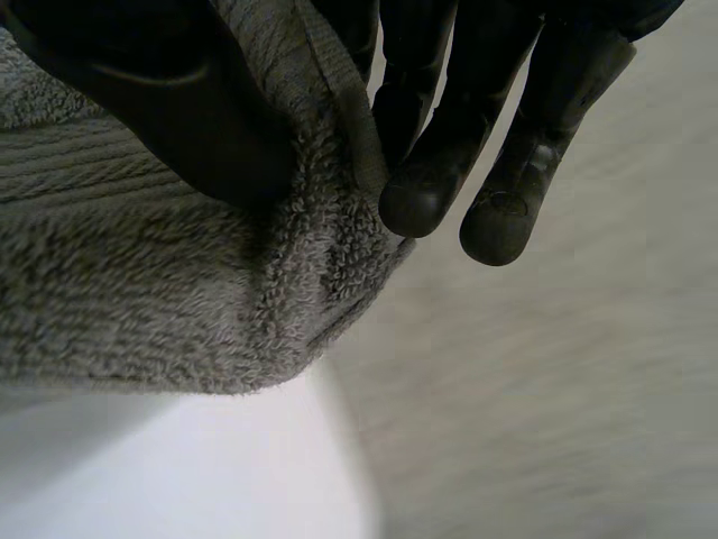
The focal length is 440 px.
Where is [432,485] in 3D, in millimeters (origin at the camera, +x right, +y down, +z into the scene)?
(91, 259, 519)

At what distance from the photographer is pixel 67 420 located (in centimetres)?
23.7

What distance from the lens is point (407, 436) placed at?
0.520 metres

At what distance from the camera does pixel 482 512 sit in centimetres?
50.8

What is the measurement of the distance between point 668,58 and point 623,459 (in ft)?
1.339

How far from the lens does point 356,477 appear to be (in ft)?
1.775

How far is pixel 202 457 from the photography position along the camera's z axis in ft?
1.038

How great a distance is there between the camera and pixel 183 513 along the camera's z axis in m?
0.282

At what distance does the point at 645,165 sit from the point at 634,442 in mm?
288

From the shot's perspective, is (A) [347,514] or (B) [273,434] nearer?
(B) [273,434]

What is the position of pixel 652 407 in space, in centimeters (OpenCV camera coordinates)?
(30.8, 14.7, 45.4)

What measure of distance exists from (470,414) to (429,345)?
3.61 inches

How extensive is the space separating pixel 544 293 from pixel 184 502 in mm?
383

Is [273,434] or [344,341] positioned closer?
[273,434]

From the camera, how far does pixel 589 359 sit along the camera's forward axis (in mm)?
464

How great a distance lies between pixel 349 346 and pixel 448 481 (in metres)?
0.195

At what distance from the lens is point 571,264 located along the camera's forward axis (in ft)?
1.508

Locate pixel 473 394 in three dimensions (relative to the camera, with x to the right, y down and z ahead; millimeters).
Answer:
(134, 145, 497)

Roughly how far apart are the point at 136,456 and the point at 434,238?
347 mm

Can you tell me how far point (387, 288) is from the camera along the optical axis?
1.665 ft
